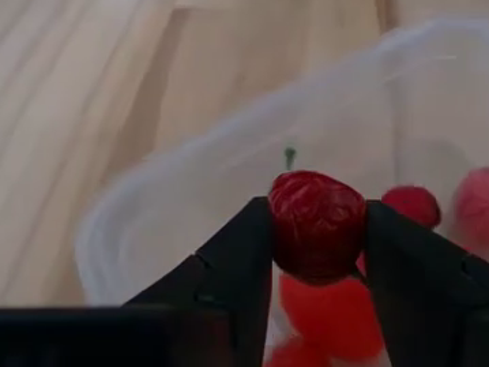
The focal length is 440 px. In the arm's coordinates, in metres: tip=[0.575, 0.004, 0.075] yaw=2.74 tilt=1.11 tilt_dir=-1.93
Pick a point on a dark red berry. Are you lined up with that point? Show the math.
Dark red berry: at (316, 225)
Going straight down, the gripper lands at: (316, 224)
Gap right in the image: about 0.000 m
Gap up in the image: about -0.010 m
Image right, in the arm's axes = (cos(yaw), sin(yaw)) = (cos(2.74), sin(2.74)) = (-0.920, 0.391)
Image up, in the arm's axes = (-sin(yaw), cos(yaw)) = (-0.391, -0.920)
Move = gap right * image right + gap up * image up = 0.000 * (-0.920, 0.391) + (-0.010) * (-0.391, -0.920) = (0.004, 0.009) m
Goal = tip + move = (0.575, 0.004) + (0.004, 0.009) = (0.579, 0.013) m
Length of the move = sqrt(0.004^2 + 0.009^2) = 0.010 m
Lined up (within 0.02 m)? 0.010 < 0.02, so yes
